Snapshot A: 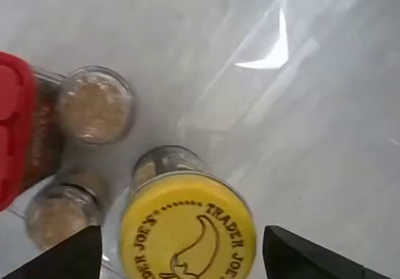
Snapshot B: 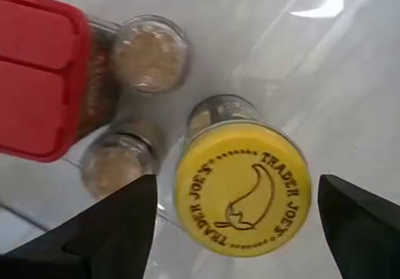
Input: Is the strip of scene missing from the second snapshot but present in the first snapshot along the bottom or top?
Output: top
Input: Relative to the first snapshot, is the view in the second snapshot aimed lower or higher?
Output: lower
